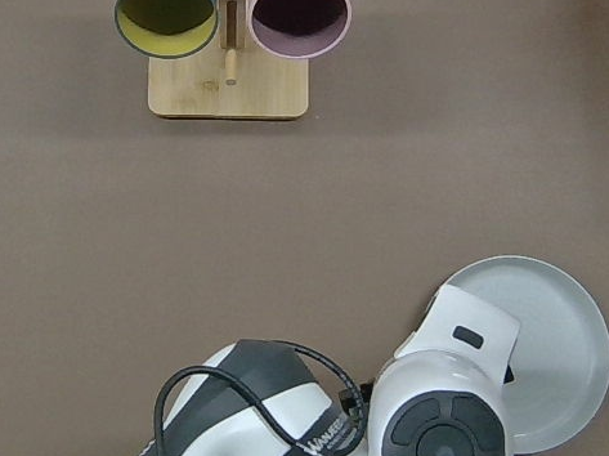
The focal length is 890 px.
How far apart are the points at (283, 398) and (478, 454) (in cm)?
12.1
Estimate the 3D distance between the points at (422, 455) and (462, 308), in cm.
17.4
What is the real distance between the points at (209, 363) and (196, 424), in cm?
5.3
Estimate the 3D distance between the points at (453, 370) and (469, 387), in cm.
1.8
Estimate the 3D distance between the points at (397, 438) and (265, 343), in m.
0.12
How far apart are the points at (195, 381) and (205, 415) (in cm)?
3.4
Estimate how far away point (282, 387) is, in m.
0.55
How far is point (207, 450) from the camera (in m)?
0.52
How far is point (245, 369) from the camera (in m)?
0.55
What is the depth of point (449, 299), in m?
0.65
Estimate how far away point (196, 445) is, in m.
0.52
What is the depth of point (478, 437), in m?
0.49
